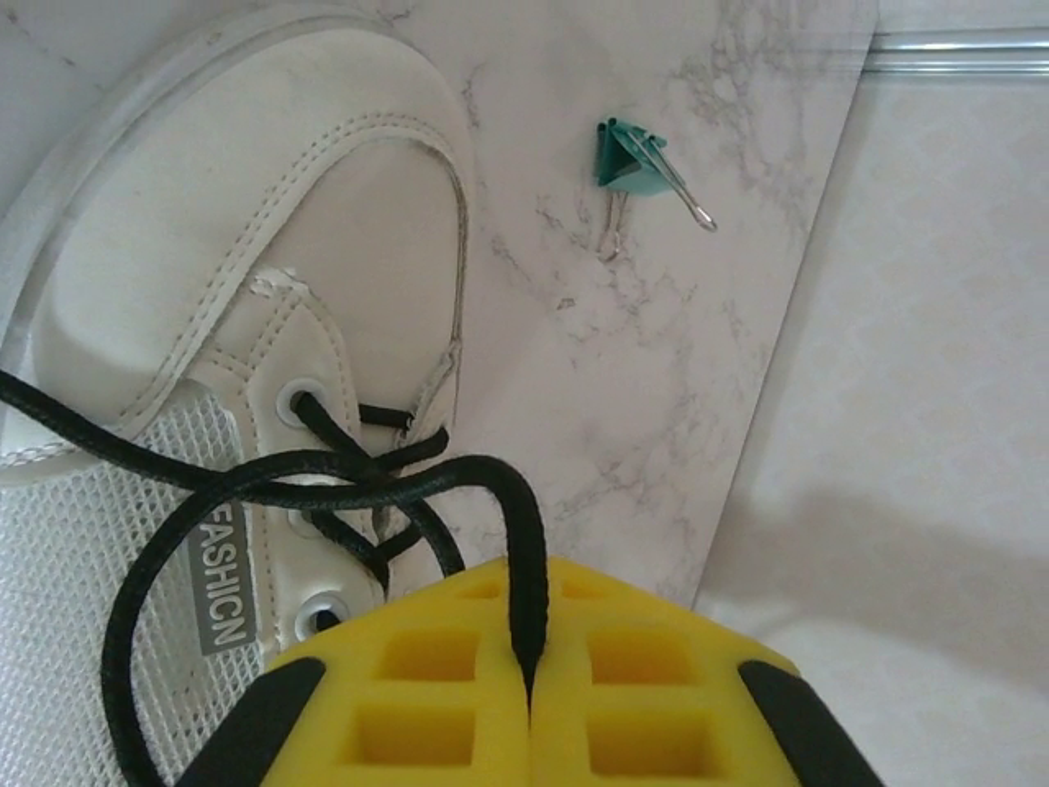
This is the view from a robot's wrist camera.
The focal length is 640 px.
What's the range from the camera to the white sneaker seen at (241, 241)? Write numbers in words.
Four inches
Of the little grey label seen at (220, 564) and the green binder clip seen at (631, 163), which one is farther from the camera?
The green binder clip
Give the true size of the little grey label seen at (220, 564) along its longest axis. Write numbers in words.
One inch
